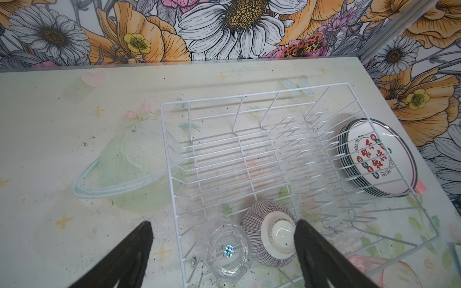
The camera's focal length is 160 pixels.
Prompt: How far away from the fingertips is the dish rack at pixel 249,149? (in centimeters) Just the number.
Response: 32.5

Prompt: State whether the upturned ribbed bowl at pixel 269,239 appears left or right of the gripper.
Response: right

Prompt: tcp to the upturned ribbed bowl at pixel 269,239 along the approach axis, how far
(in centimeters) Just the number.
Response: 10.8

